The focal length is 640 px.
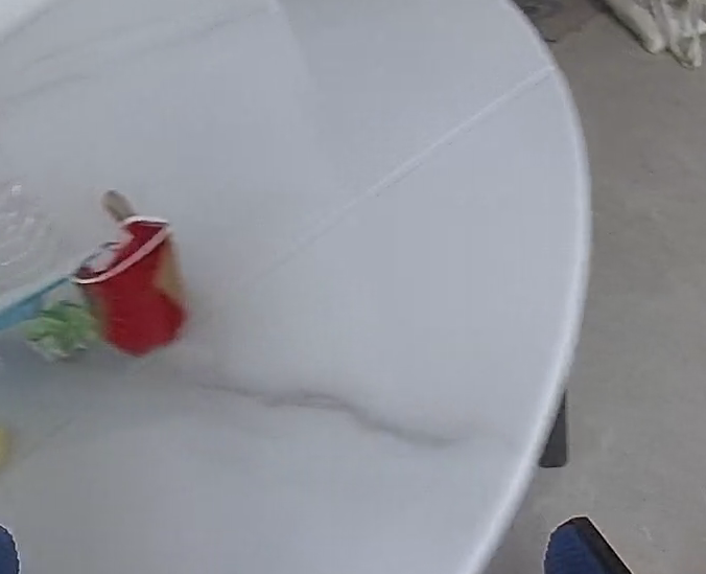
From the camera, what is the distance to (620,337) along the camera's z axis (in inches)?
44.51

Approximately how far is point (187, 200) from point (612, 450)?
853 mm

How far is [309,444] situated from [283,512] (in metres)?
0.036

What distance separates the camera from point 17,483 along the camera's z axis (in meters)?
0.326

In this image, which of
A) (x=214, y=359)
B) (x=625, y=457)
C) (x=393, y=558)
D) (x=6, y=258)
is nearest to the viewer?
(x=393, y=558)

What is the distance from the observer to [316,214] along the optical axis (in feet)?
1.309

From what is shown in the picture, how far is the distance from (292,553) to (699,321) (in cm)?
108.7

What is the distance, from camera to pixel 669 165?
1.362 m

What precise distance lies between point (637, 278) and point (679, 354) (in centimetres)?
18.9

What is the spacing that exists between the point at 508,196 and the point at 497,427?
0.147 metres

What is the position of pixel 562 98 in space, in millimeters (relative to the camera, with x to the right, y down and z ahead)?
(145, -130, 415)

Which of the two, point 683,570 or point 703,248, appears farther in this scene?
point 703,248

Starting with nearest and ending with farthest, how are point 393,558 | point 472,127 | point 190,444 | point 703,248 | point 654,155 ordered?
point 393,558
point 190,444
point 472,127
point 703,248
point 654,155

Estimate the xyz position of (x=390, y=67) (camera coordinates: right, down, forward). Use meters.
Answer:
(0.032, -0.171, 0.486)

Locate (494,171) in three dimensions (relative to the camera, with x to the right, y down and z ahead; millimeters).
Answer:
(87, -71, 385)

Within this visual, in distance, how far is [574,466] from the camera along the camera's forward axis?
100.2cm

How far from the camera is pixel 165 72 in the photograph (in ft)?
1.933

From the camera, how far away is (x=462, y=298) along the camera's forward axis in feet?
1.092

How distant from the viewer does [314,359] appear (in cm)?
33.1

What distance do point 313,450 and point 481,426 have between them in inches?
3.14

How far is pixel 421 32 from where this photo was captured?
0.511m

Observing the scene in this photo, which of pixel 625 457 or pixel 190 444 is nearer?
pixel 190 444

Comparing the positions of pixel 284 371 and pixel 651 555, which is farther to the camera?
pixel 651 555
